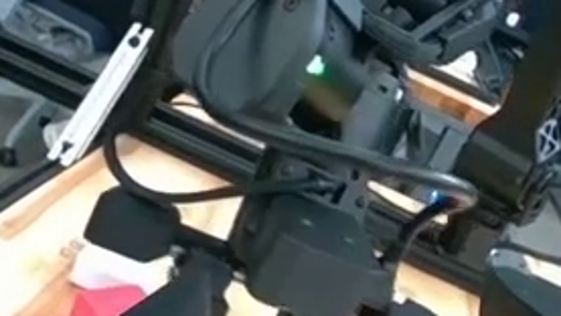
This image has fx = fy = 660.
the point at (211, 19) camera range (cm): 27.0
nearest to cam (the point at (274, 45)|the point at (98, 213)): point at (274, 45)
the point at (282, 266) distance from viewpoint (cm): 26.9
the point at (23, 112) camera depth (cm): 241.3
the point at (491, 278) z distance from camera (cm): 10.1
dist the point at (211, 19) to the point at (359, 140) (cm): 9.0
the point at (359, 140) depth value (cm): 31.1
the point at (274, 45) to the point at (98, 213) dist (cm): 11.5
